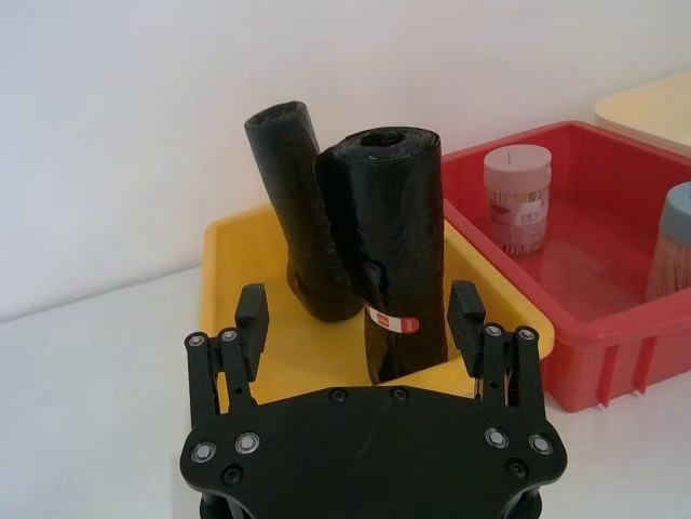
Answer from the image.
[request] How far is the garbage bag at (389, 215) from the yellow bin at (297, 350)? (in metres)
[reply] 0.186 metres
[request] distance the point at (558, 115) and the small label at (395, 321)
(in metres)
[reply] 0.383 metres
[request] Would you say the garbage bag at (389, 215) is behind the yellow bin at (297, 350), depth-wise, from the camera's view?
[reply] no
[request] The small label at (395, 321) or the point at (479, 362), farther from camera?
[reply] the small label at (395, 321)
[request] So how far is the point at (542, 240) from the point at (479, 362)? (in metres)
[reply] 0.276 metres
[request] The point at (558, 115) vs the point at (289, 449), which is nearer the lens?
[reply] the point at (289, 449)
